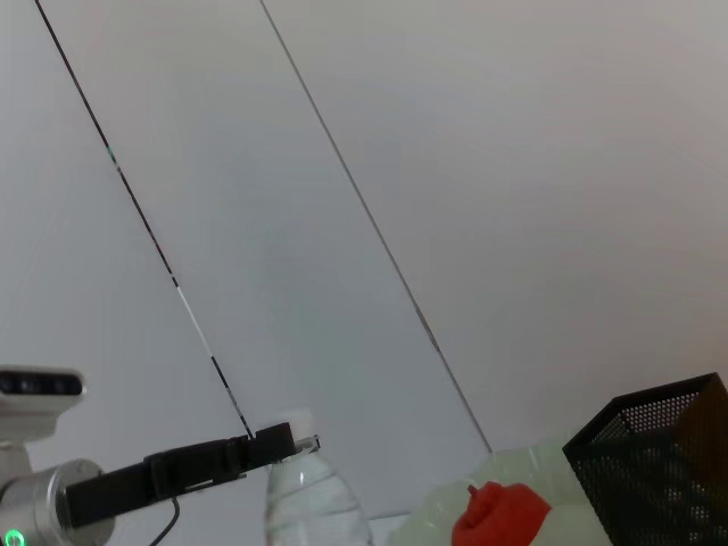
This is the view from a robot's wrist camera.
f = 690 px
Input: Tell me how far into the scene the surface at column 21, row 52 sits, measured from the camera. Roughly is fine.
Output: 0.97 meters
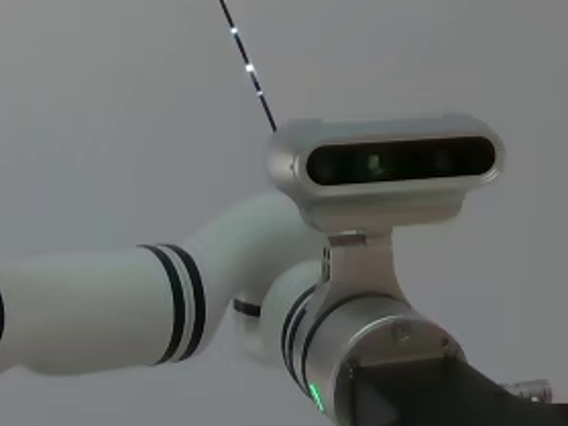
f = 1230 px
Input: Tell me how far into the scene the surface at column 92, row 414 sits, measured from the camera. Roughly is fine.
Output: 0.87 meters
